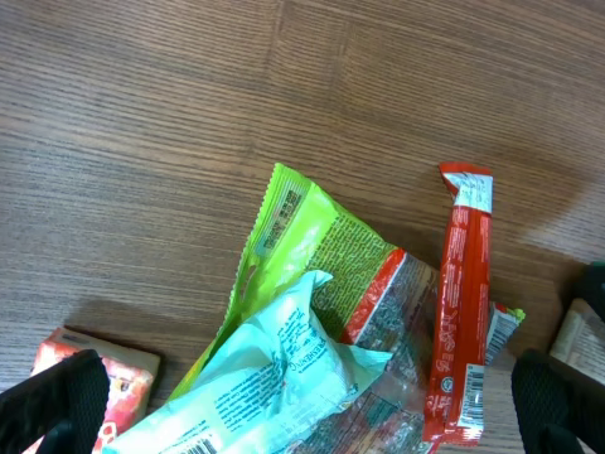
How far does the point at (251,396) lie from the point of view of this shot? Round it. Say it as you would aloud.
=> eighteen centimetres
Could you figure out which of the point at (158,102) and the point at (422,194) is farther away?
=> the point at (422,194)
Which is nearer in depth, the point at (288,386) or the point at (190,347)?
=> the point at (288,386)
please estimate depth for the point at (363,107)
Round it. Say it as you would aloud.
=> twenty-three centimetres
